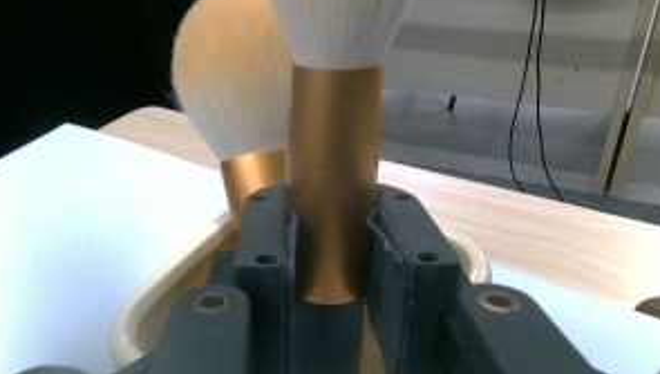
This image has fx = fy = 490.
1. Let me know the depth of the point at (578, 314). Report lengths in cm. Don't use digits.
twenty-five centimetres
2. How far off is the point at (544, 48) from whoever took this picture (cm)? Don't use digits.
one hundred twenty-four centimetres
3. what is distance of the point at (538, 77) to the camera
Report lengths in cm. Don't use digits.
one hundred twenty-nine centimetres
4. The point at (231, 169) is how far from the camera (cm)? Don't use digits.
fourteen centimetres
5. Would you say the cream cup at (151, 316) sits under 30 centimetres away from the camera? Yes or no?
yes
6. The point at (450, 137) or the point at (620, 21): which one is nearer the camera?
the point at (620, 21)
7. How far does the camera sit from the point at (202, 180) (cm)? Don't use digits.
thirty-eight centimetres
